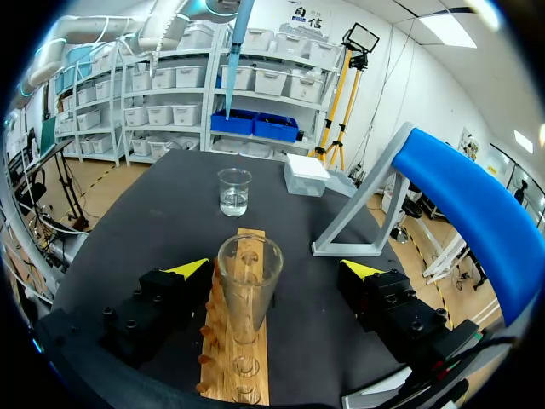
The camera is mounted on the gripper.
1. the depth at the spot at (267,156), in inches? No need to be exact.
It's about 76 in away.
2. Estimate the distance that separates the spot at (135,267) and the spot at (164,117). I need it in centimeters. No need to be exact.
Close to 189 cm.
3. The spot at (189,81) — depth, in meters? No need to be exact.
The spot at (189,81) sits about 1.35 m away.
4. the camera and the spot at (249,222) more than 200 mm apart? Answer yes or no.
yes
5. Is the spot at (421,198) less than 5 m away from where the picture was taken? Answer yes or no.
yes
